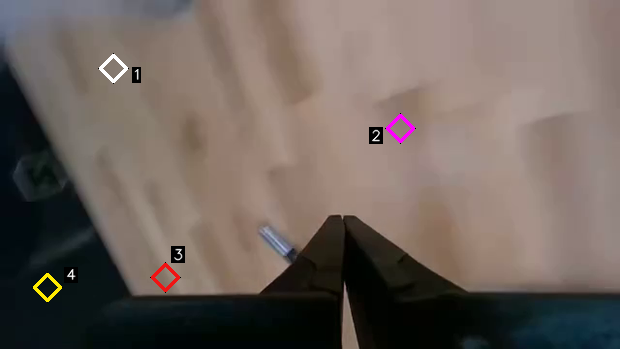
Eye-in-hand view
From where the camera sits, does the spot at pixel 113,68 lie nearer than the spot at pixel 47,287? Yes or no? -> yes
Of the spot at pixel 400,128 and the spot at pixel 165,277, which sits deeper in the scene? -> the spot at pixel 165,277
